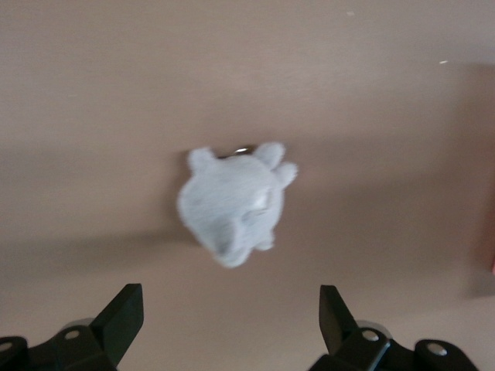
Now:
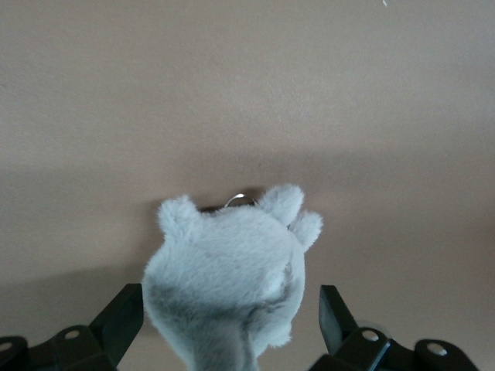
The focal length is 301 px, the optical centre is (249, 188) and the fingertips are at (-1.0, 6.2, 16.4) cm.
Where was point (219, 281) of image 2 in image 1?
[228, 195]
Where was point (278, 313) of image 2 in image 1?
[263, 217]
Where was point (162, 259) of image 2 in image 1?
[191, 184]
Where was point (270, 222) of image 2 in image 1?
[260, 165]
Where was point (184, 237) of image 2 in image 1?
[206, 171]
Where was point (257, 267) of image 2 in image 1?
[251, 189]
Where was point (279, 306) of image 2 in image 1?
[263, 212]
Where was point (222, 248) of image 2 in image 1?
[230, 177]
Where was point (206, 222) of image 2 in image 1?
[219, 163]
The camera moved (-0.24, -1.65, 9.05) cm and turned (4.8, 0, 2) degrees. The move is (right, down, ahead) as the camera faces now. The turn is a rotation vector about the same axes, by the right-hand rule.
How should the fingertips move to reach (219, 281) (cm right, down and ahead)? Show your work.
Same point in image 1: (228, 195)
Lens distortion: small
With the camera's turn undone = (228, 195) rotated by (-4.8, 0, -2) degrees = (229, 221)
Disparity in y = 221 − 281 = -60 px
Pixels from centre = 221 − 188 = 33 px
Depth = (focal length × move down − pixels from centre × move ahead) ÷ disparity = (301 × (-1.65) − 33 × 9.05) ÷ (-60) = (-496.65 − 298.65) ÷ (-60) = -795.3 ÷ (-60) = 13.3 cm
Right of the camera = (x − centre x) × depth ÷ focal length = (219 − 249) × 13.3 ÷ 301 = -1.3 cm
Down from the camera = (y − centre y) × depth ÷ focal length = (281 − 188) × 13.3 ÷ 301 = 4.1 cm
Offset = (right, down, depth) − fingertips = (-1.3, 4.1, 13.3) − (-1.0, 6.2, 16.4) = (-0.3, -2.1, -3.1) cm
Would closing now pinch that exact spot? no
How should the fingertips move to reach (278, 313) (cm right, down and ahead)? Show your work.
Same point in image 1: (263, 217)
Lens distortion: small
With the camera's turn undone = (263, 217) rotated by (-4.8, 0, -2) degrees = (265, 242)
Disparity in y = 242 − 313 = -71 px
Pixels from centre = 242 − 188 = 54 px
Depth = (focal length × move down − pixels from centre × move ahead) ÷ disparity = (301 × (-1.65) − 54 × 9.05) ÷ (-71) = (-496.65 − 488.7) ÷ (-71) = -985.35 ÷ (-71) = 13.9 cm
Right of the camera = (x − centre x) × depth ÷ focal length = (278 − 249) × 13.9 ÷ 301 = 1.3 cm
Down from the camera = (y − centre y) × depth ÷ focal length = (313 − 188) × 13.9 ÷ 301 = 5.8 cm
Offset = (right, down, depth) − fingertips = (1.3, 5.8, 13.9) − (-1.0, 6.2, 16.4) = (2.3, -0.4, -2.5) cm
Would closing now pinch that exact spot? maybe
